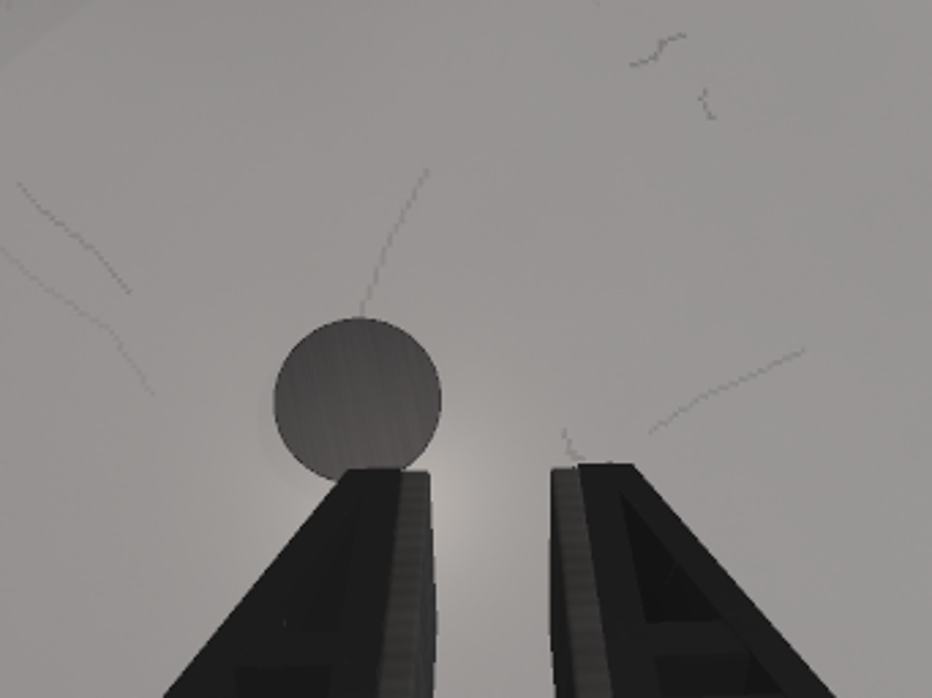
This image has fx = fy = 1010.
Determine whether the gripper is lined up with the spot at (742, 126) to a tolerance of 0.6 inches. Format: JSON
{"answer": false}

Would the coin seen at (358, 399) remain out ahead of the end effector after it moves 1 inch forward? Format: JSON
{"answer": true}

Camera-to-spot at (742, 126) range? [inches] Round it. Format: JSON
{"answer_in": 6}

Say whether the arm needs to shift left or right to align with the coin seen at (358, 399). Format: JSON
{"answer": "left"}

After a 2.9 inches push forward along its pointing axis, is the end effector still shy of the spot at (505, 609)? Format: JSON
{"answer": false}

